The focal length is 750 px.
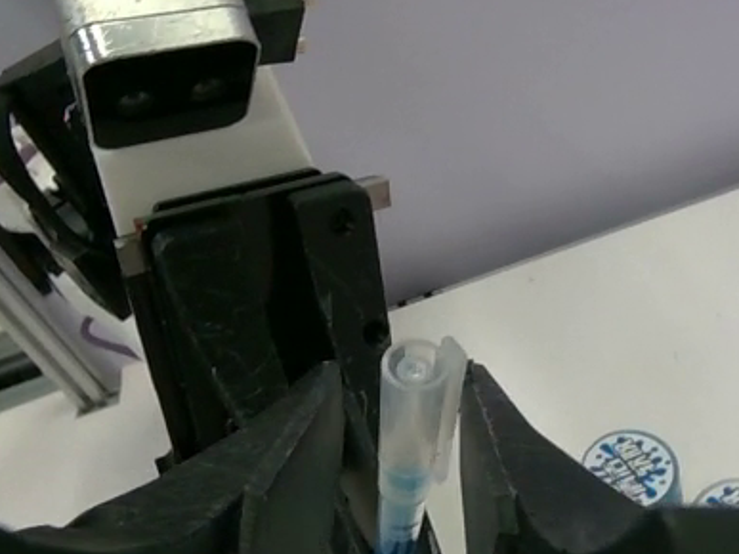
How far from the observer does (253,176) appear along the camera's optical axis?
0.219 metres

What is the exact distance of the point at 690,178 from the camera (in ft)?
2.581

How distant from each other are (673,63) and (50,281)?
1.910 ft

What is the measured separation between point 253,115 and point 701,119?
65.8 centimetres

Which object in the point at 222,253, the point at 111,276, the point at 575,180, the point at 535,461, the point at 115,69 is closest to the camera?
the point at 535,461

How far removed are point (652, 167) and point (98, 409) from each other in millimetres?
637

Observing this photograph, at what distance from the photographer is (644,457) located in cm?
47.8

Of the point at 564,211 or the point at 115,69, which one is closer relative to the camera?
the point at 115,69

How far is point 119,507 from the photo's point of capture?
3.11 inches

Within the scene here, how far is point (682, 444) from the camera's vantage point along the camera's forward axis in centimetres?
55.1

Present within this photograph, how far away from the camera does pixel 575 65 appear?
0.692 metres

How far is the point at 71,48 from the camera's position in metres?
0.173

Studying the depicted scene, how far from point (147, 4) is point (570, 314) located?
575mm

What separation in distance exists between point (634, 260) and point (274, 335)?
1.874ft

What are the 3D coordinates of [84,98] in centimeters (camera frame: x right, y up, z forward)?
(-6.6, 4.2, 18.0)

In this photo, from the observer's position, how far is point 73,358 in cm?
78.6

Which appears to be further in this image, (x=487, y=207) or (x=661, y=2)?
(x=487, y=207)

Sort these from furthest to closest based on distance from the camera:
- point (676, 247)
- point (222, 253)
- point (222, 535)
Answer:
point (676, 247), point (222, 253), point (222, 535)

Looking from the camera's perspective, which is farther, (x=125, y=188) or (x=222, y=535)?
(x=125, y=188)

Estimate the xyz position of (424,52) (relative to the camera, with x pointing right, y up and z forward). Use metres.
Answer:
(0.050, 0.200, 0.666)

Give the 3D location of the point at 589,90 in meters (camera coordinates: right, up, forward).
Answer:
(0.212, 0.180, 0.709)

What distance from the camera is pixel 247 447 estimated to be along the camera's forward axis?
0.098 metres

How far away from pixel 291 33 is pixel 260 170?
41 millimetres
